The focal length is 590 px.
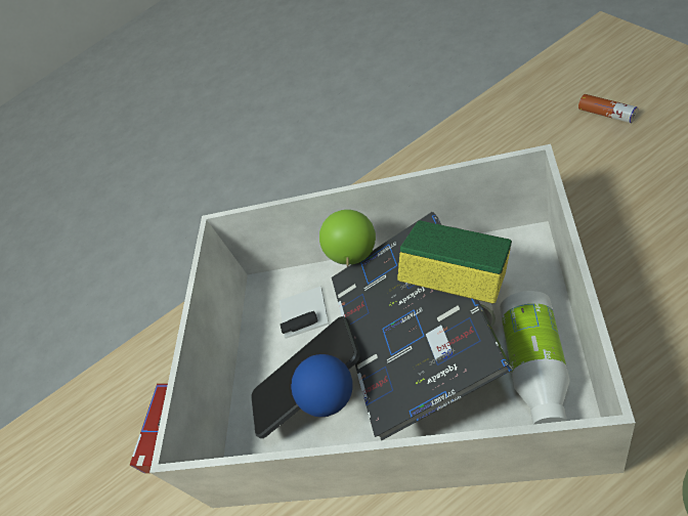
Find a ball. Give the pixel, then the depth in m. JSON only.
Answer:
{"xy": [321, 385], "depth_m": 0.518}

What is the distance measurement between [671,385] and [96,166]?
228.1 centimetres

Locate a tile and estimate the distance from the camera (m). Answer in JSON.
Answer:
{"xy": [304, 306], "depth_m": 0.722}

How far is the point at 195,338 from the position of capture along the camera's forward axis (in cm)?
62.4

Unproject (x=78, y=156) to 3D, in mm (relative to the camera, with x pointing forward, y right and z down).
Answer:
(2451, -1095, -420)

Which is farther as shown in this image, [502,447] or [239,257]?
[239,257]

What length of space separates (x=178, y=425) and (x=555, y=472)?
0.35 m

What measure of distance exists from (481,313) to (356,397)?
181 millimetres

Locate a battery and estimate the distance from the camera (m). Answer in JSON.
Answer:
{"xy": [608, 108], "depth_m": 0.752}

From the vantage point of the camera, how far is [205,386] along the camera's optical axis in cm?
62.7

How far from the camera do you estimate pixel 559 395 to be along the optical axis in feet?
1.76

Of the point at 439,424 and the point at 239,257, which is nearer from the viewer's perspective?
the point at 439,424

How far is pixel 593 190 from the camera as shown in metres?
0.71

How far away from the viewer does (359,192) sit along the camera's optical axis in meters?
0.66

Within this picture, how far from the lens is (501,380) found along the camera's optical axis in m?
0.60

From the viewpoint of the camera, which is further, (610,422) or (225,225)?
(225,225)

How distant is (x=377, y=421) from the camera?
539mm

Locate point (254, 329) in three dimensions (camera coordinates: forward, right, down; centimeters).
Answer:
(73.0, -11.0, 8.8)

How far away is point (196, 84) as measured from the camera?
8.252 feet

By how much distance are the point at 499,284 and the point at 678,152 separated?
351 millimetres
